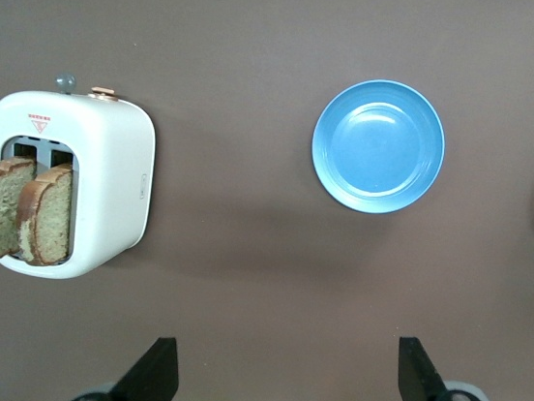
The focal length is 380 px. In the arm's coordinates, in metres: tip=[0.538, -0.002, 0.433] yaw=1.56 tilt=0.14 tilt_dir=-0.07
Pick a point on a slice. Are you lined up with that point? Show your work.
Slice: at (44, 208)
Spot straight below the gripper: (308, 178)
Offset right in the picture ≈ -0.278 m
Offset up in the picture ≈ 0.007 m, ignoring height (the point only appears below the landing spot because of the viewpoint)
Picture right, in the arm's axes = (cos(yaw), sin(yaw)) = (cos(1.56), sin(1.56)) = (0.011, 1.000)
Picture up, in the arm's axes = (-sin(yaw), cos(yaw)) = (-1.000, 0.011)
Move = offset right × picture right + offset up × picture up = -0.278 × (0.011, 1.000) + 0.007 × (-1.000, 0.011) = (-0.010, -0.278) m
Goal = tip + move = (0.538, -0.002) + (-0.010, -0.278) = (0.528, -0.280) m
Distance to move = √((-0.010)² + (-0.278)²) = 0.278 m
Lined up (within 0.02 m)? 0.278 ≥ 0.02, so no
